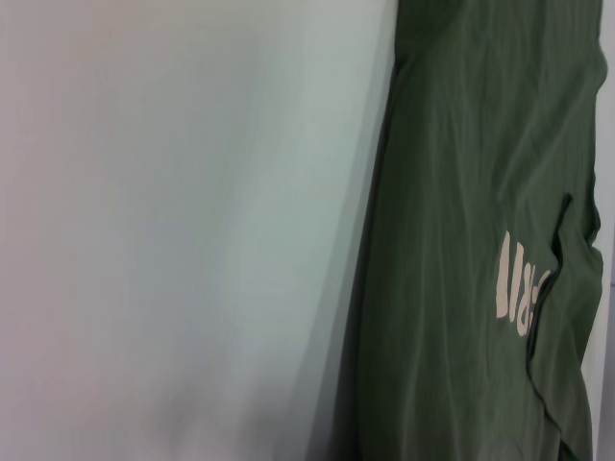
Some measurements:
<question>Has point column 402, row 129 got more than 40 cm of space between it and the camera? Return a boolean.</question>
<answer>false</answer>
<question>Point column 46, row 363 from point column 72, row 93, distance (cm)? A rough figure will do. Just the number.</question>
<answer>5</answer>
<question>So which is further, point column 465, row 259 or point column 46, row 363?</question>
<answer>point column 465, row 259</answer>
<question>Tell me how far into the scene point column 72, row 93 sits, measured from the camera. Report lengths in cm. A rough figure will do. Just the number.</question>
<answer>11</answer>
